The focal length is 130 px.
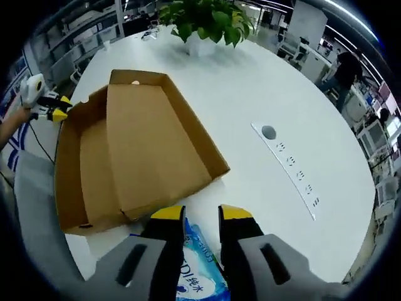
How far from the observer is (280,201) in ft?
0.69

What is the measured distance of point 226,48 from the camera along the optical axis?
55.0cm

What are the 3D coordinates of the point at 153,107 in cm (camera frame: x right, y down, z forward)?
(-10.1, -8.6, 26.2)

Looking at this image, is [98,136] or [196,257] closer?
[196,257]

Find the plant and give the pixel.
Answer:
(206, 18)

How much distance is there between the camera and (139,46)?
60.6 centimetres

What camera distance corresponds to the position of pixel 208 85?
361 mm

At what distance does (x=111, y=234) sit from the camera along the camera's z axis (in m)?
0.17

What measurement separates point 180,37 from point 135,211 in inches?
19.01

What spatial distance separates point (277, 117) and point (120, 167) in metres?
0.37

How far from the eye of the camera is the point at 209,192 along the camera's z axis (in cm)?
22.2

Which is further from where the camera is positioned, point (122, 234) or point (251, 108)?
point (251, 108)

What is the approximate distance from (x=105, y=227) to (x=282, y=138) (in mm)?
422

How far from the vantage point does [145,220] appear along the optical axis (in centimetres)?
19.3

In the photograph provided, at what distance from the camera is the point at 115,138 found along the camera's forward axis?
0.564 feet

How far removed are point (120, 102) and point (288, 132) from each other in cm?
40.3

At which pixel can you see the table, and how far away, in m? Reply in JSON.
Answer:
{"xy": [250, 94], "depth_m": 0.352}

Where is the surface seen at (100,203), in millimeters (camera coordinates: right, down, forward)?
(-204, 114, 193)

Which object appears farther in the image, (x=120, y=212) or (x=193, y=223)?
(x=193, y=223)

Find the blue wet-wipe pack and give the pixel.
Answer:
(197, 267)

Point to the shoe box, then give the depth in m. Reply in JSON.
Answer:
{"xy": [134, 147], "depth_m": 0.183}
